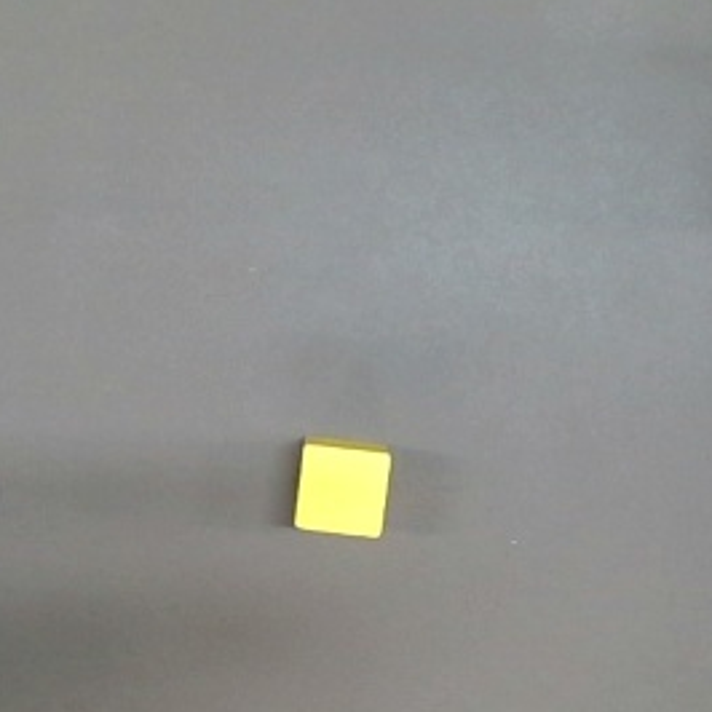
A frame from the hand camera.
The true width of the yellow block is 5 cm.
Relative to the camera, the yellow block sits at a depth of 59 cm.
